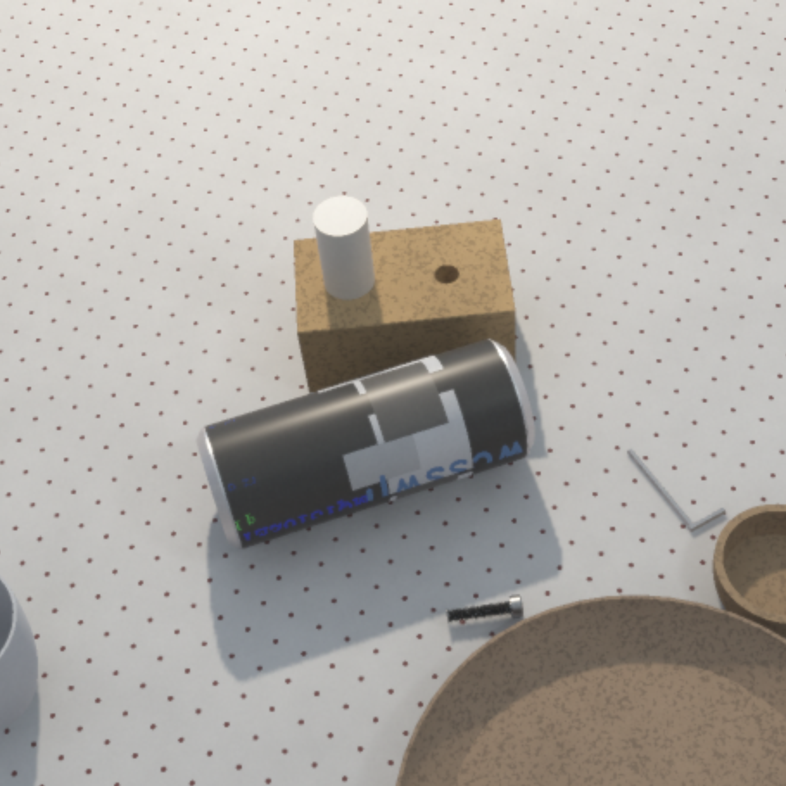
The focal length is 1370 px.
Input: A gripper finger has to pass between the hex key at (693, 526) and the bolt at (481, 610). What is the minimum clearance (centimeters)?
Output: approximately 7.8 cm
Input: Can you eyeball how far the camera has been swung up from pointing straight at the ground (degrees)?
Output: approximately 37 degrees
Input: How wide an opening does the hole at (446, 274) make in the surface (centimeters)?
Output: approximately 1.1 cm
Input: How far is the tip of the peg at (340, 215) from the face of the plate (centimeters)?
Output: approximately 4.1 cm
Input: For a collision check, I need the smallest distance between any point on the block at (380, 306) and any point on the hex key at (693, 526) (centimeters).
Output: approximately 6.5 cm
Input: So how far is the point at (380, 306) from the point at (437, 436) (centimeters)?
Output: approximately 7.4 cm
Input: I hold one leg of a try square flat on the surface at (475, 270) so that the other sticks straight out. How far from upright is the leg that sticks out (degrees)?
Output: approximately 0 degrees
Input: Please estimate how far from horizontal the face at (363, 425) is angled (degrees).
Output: approximately 19 degrees
